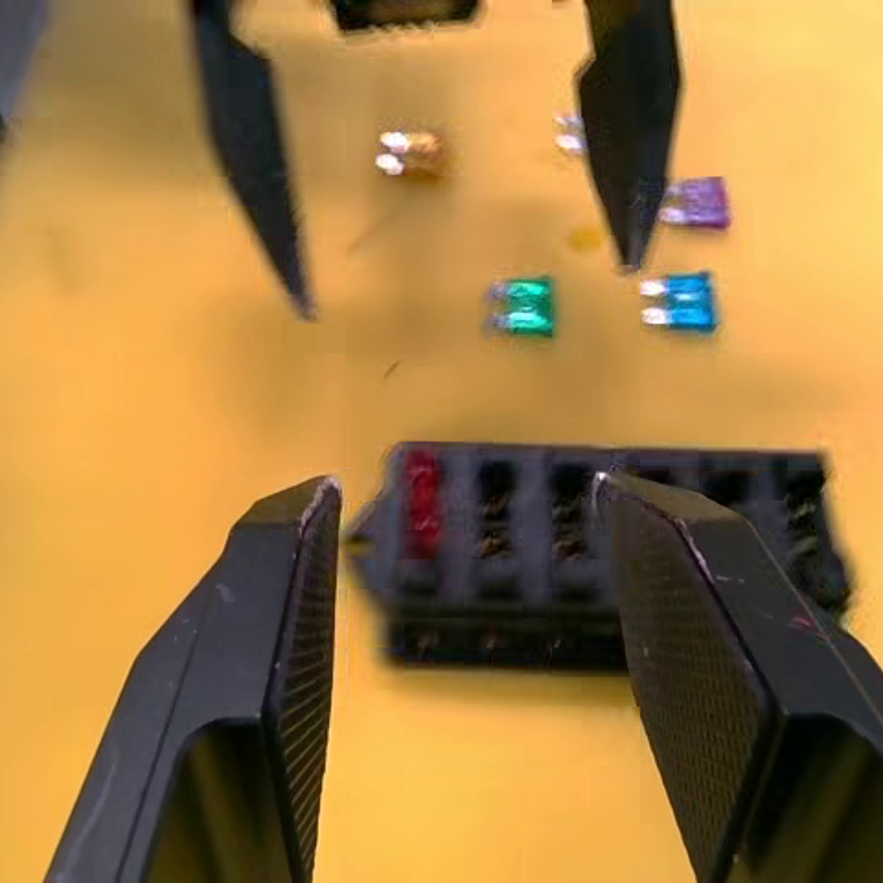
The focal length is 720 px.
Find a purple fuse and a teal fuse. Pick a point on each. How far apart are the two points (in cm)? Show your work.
Purple fuse: pixel (696, 201), depth: about 21.6 cm
Teal fuse: pixel (685, 298), depth: about 20.1 cm
Offset in the image plane: about 3.4 cm
Depth offset = 21.6 - 20.1 = 1.5 cm
Total distance = sqrt(offset in the image plane^2 + depth offset^2) = sqrt(3.4^2 + 1.5^2) = 3.7 cm
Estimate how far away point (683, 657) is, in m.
0.073
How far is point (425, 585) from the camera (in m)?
0.148
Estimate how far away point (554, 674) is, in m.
0.160
